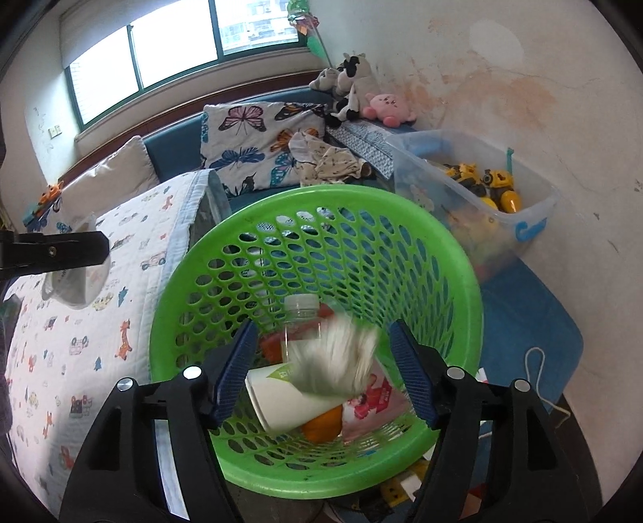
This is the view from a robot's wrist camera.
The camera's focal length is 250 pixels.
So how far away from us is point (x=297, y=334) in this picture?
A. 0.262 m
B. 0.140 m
A
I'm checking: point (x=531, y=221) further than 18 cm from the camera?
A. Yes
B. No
A
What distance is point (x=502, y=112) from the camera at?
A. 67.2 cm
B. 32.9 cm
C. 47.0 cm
C
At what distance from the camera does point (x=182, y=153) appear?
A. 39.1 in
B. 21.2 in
A
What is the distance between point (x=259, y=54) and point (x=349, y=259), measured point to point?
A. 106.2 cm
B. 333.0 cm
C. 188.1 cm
C
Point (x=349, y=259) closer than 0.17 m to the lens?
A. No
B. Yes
A
